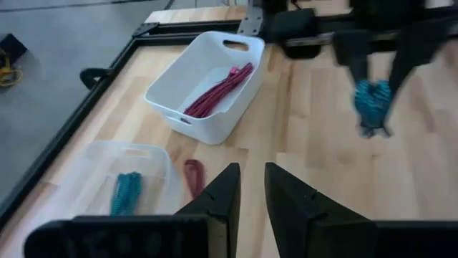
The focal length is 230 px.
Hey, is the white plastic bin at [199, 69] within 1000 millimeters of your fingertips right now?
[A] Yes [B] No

A

